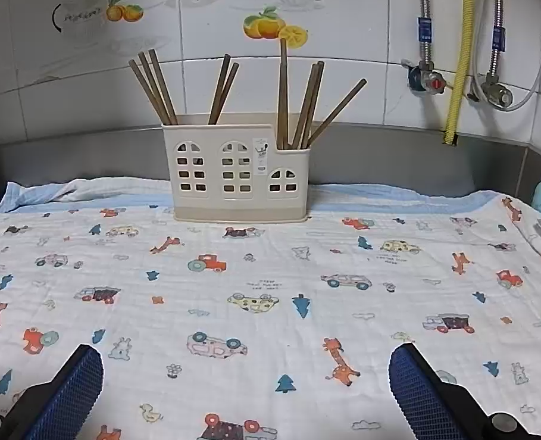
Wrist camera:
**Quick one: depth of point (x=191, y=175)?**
19.4 inches

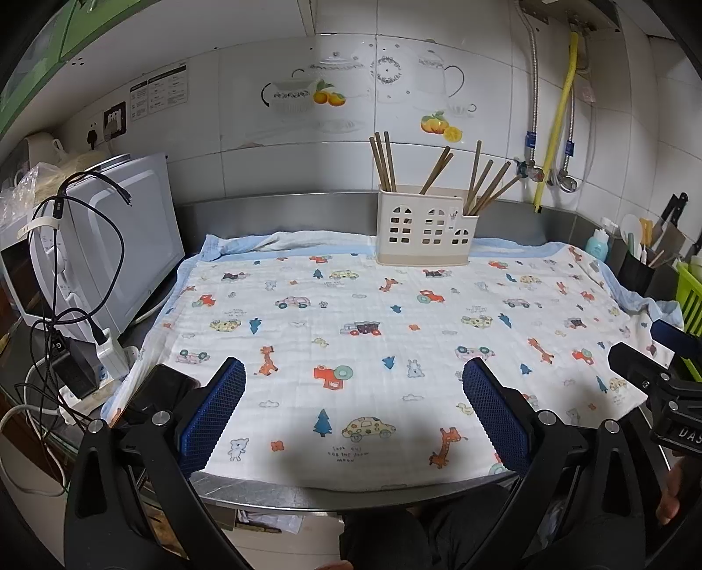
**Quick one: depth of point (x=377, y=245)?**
20.6 inches

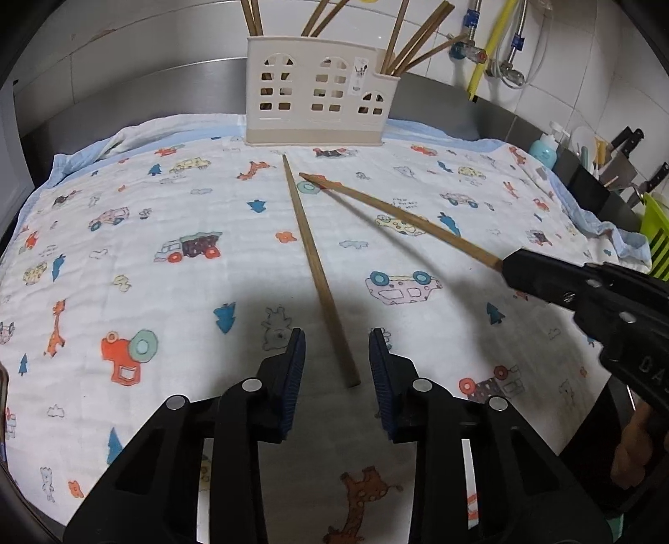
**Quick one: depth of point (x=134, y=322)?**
4.8 inches

